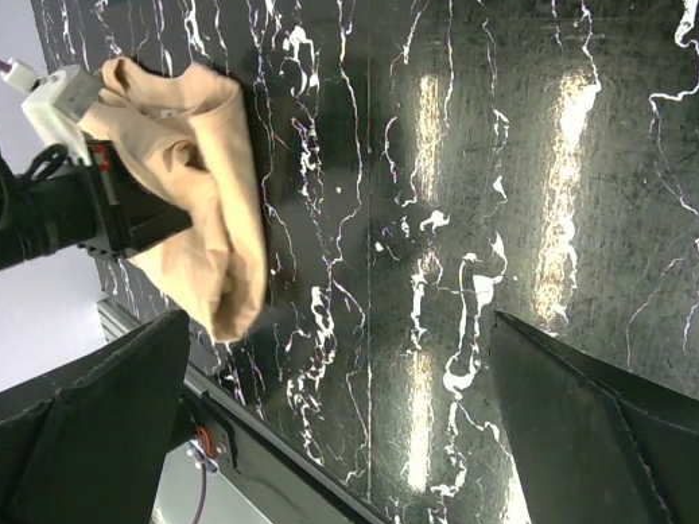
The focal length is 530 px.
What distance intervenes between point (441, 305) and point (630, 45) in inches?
6.93

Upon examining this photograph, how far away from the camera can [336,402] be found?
457mm

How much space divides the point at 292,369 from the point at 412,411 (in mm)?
144

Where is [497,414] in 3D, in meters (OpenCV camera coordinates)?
(0.092, 0.094, 0.330)

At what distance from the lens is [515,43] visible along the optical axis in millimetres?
244

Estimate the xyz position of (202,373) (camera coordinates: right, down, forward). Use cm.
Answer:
(-18.3, 13.9, 65.6)

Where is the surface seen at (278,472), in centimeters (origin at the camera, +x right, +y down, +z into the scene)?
(-7.9, 23.3, 58.6)

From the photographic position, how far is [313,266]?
414 millimetres

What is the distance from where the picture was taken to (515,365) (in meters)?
0.126

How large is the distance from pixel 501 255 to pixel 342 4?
0.567ft

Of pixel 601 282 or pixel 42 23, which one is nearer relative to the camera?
pixel 601 282

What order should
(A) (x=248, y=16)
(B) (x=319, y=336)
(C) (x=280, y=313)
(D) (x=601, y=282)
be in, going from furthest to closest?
(C) (x=280, y=313) > (B) (x=319, y=336) > (A) (x=248, y=16) > (D) (x=601, y=282)

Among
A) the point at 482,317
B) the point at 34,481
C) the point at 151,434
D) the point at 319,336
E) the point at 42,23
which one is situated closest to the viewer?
the point at 34,481

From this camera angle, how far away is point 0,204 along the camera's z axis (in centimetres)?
34.4

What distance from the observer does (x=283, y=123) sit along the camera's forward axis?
0.383 metres

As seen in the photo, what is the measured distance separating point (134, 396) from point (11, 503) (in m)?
0.041

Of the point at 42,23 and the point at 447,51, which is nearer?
the point at 447,51

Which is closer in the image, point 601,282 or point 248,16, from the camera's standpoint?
point 601,282

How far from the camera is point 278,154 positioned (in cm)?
39.9

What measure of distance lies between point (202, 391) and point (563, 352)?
2.066 feet

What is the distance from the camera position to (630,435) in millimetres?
76

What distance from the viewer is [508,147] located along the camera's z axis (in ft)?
0.867

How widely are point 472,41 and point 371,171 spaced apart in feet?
0.343
